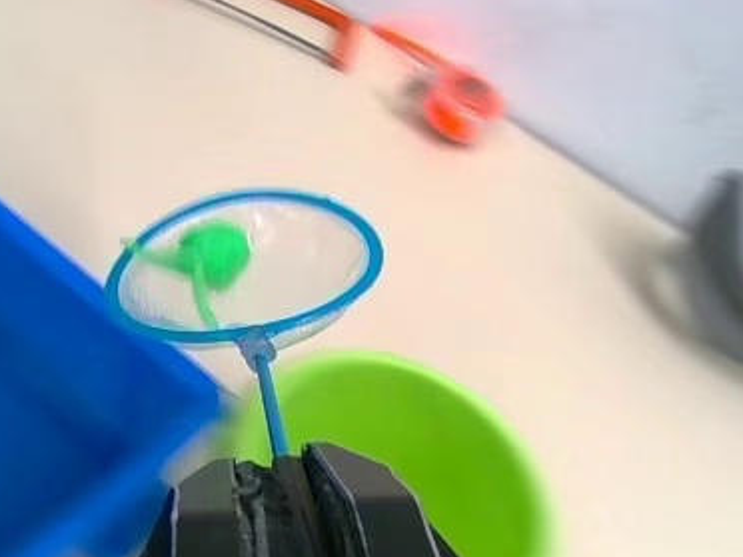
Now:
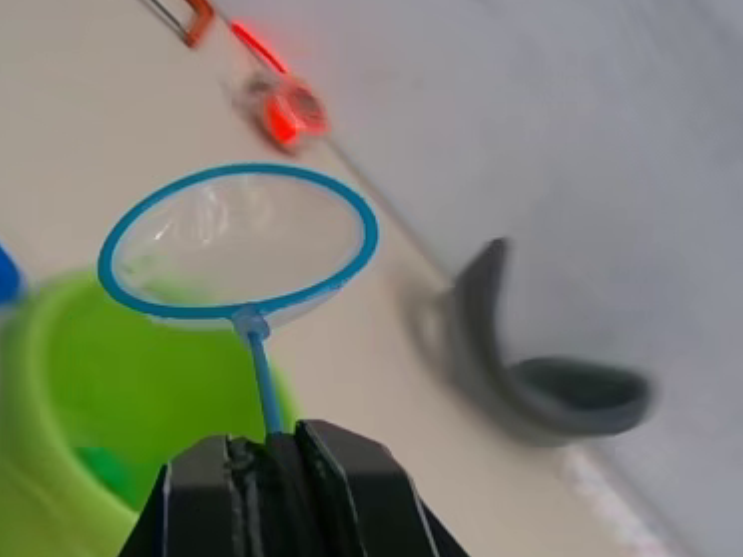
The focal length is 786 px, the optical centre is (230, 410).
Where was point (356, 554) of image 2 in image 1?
on the gripper
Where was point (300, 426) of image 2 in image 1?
on the gripper
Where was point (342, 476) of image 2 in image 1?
on the gripper
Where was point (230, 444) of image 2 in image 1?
on the gripper
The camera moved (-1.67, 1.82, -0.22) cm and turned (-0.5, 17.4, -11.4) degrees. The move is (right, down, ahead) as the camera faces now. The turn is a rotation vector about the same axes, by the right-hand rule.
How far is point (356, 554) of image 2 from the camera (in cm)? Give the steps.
Match in image 1: it moves with the camera, so can't triangulate
Depth ≈ 6.5 cm
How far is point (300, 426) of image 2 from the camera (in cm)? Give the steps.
Match in image 1: it moves with the camera, so can't triangulate
Depth ≈ 8.7 cm
